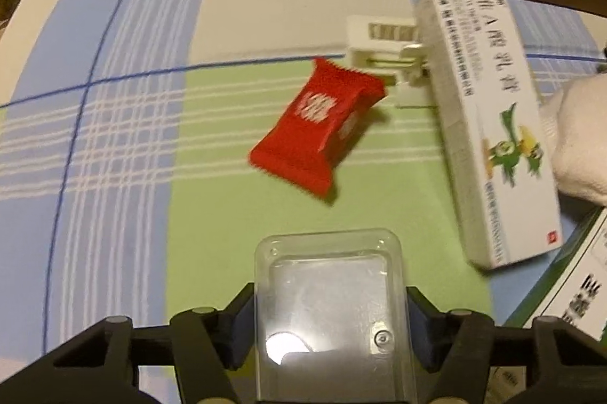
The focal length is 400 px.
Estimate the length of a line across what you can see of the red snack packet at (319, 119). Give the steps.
Actual size ≈ 6.2 cm
Edge pixels: (285, 178), (349, 70)
Size in the image = sqrt((349 - 285)^2 + (178 - 70)^2) = 126 px
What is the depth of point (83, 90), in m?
0.214
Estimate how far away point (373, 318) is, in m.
0.128
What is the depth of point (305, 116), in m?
0.183
